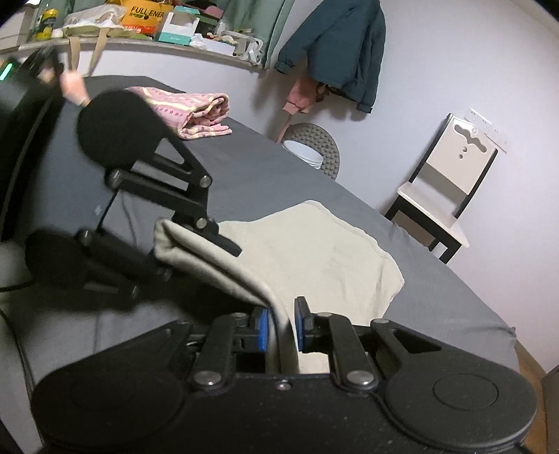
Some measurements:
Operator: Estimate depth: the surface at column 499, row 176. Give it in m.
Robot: Depth: 1.140 metres.
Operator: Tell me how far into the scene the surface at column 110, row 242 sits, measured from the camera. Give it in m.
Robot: Roughly 0.135 metres.
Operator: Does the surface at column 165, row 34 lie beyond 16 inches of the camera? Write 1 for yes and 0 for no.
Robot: 1
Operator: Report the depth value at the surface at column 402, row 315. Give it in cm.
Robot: Somewhere near 29.6 centimetres.
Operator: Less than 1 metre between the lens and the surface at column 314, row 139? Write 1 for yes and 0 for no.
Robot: 0
